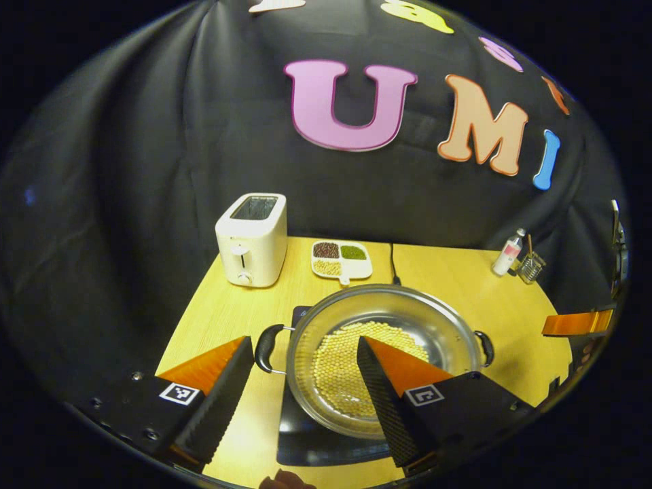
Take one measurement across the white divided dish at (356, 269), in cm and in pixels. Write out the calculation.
Physical span ≈ 16.3 cm
Edge pixels: (311, 262), (371, 262)
Span in the image = 371 - 311 = 60 px
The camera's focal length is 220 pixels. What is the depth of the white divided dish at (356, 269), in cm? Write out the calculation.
Depth = focal length * physical span / span in the image = 220 * 16.3 / 60 = 59.8 cm
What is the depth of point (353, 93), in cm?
38.9
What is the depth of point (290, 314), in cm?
42.3
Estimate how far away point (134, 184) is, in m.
0.399
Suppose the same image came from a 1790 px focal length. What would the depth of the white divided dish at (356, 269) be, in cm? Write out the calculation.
Depth = focal length * physical span / span in the image = 1790 * 16.3 / 60 = 486.3 cm
